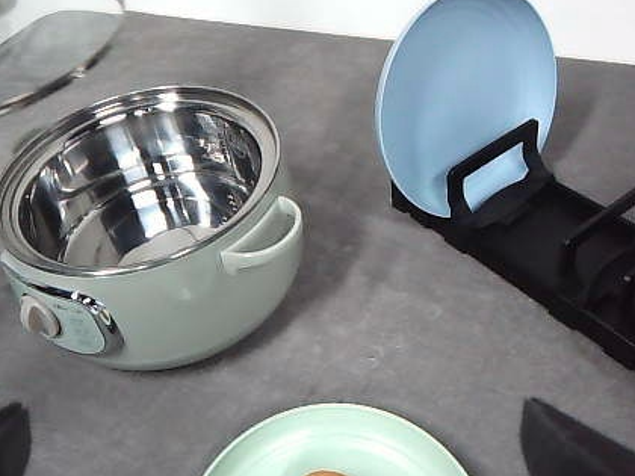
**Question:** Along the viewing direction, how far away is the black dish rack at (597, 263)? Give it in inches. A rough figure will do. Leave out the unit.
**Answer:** 23

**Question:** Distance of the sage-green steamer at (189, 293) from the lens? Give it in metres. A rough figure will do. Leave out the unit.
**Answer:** 0.49

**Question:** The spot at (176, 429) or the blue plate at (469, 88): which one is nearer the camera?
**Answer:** spot at (176, 429)

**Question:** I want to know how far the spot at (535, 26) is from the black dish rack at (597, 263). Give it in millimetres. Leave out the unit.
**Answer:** 217

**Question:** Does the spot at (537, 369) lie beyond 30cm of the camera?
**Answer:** yes

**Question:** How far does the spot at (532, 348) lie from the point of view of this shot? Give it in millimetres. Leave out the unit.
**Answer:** 548

